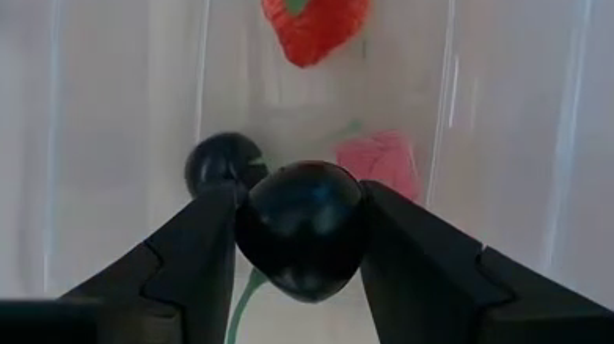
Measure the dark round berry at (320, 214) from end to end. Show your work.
Real size ≈ 2.4 cm
Opposite edges: (262, 273), (355, 180)
Apparent size = √((355 − 262)² + (273 − 180)²) = 132 px
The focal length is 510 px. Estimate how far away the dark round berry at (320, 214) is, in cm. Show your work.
Distance = focal length × real size ÷ apparent size = 510 × 2.4 ÷ 132 = 9.3 cm
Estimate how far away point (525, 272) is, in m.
0.066
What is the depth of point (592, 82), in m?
0.144
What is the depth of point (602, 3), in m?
0.143
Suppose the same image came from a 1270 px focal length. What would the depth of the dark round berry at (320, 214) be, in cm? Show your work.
Distance = focal length × real size ÷ apparent size = 1270 × 2.4 ÷ 132 = 23.1 cm
